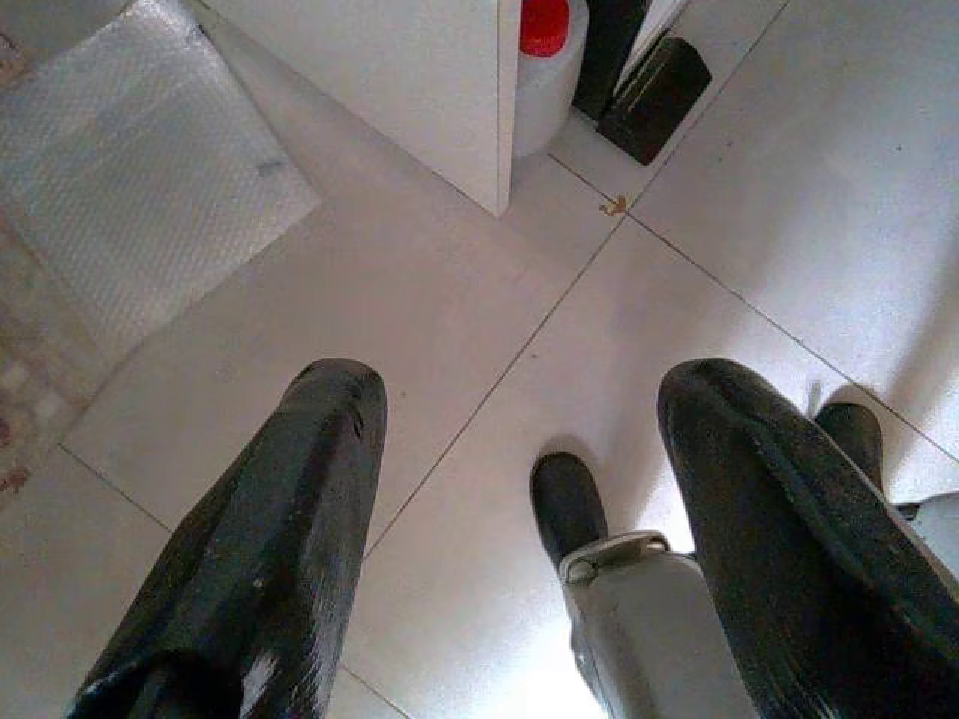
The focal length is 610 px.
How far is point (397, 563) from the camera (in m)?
0.65
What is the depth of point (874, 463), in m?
0.62
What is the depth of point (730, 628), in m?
0.08
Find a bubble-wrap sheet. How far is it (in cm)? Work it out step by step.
Location: (147, 180)
Edge pixels: (55, 57), (215, 284)
Size in the image = sqrt((215 - 55)**2 + (284 - 57)**2) = 278 px
Actual size ~ 29.3 cm
Depth = focal length * actual size / size in the image = 610 * 29.3 / 278 = 64.3 cm
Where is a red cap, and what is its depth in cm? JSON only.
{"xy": [544, 29], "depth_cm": 41.0}
